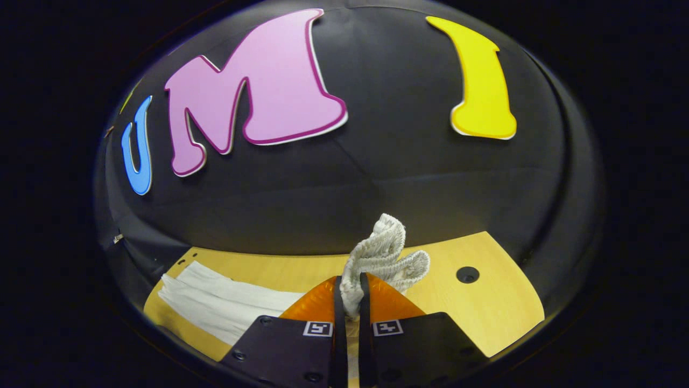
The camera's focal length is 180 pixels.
Looking at pixel (334,89) and pixel (209,213), the one further back is pixel (209,213).
Seen from the camera, pixel (262,213) lies at a depth of 345 mm.
Looking at pixel (359,195) and pixel (309,113), the one further back is pixel (359,195).
Pixel (334,89) and pixel (359,195) sit about 206 mm from each other.
The actual distance between pixel (375,94) and pixel (262,213) is close to 336 mm.
The straight-line distance between pixel (309,113) and pixel (209,213) is 383 mm.
